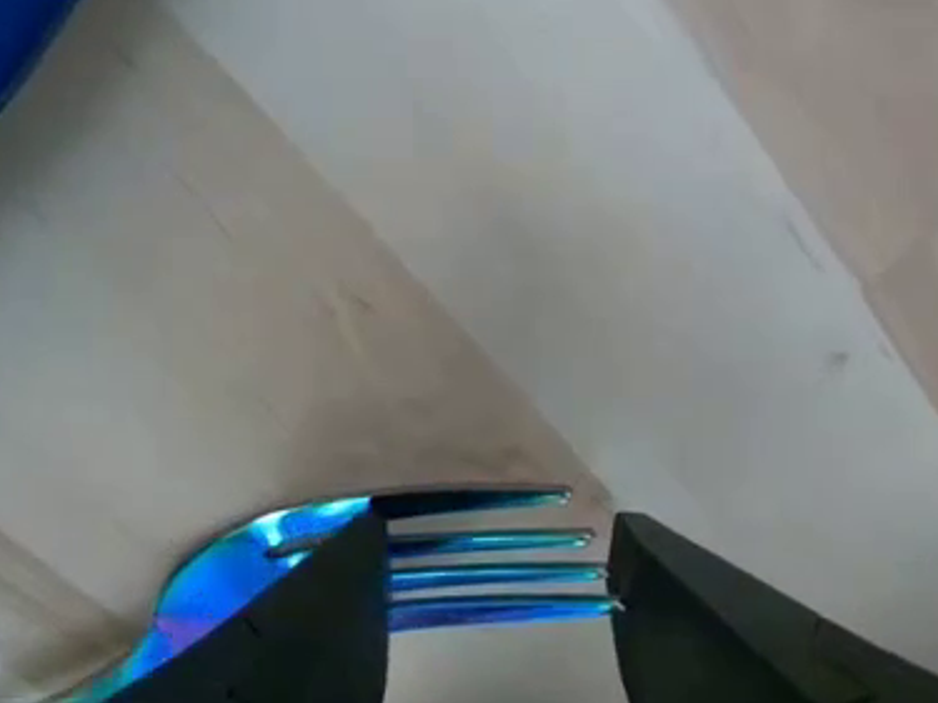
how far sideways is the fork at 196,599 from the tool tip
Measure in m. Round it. left 0.04
